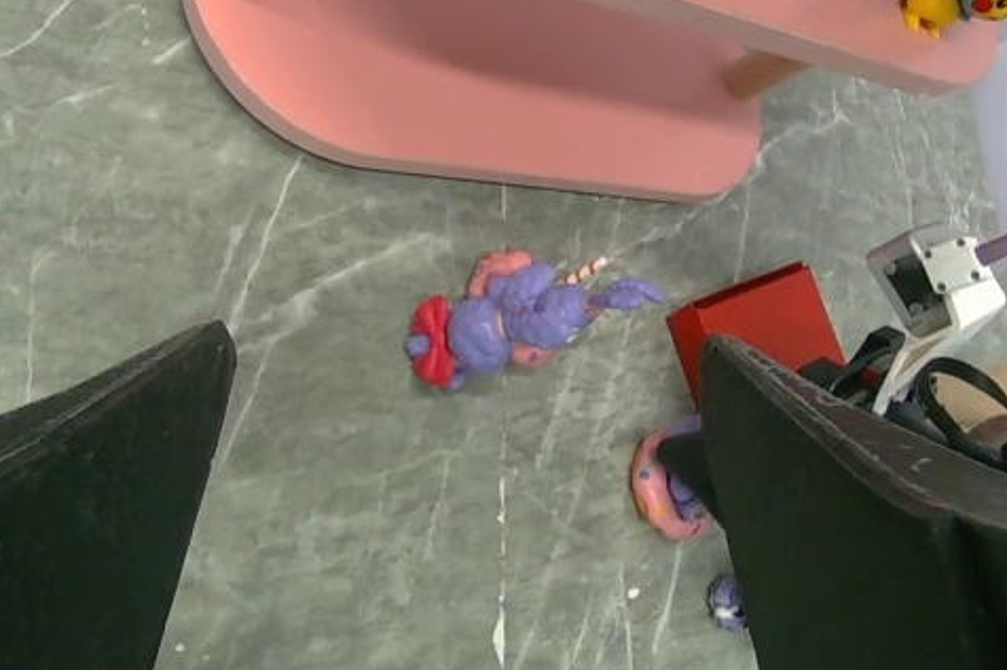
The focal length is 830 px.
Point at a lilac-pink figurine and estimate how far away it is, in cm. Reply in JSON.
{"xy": [523, 313], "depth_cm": 36.7}
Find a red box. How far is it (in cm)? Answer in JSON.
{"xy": [773, 313], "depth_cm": 53.4}
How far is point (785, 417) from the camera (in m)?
0.102
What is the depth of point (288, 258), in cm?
38.9
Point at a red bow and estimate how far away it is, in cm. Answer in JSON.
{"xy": [434, 366], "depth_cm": 39.3}
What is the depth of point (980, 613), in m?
0.061
